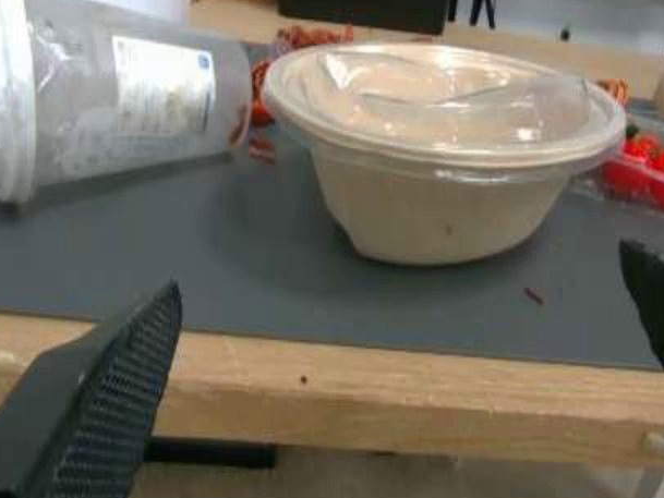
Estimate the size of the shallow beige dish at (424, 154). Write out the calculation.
True span ≈ 14.1 cm
Opposite edges: (312, 154), (606, 154)
Apparent span = 606 - 312 = 294 px
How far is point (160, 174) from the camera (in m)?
0.331
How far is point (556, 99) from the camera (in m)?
0.327
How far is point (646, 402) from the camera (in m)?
0.233
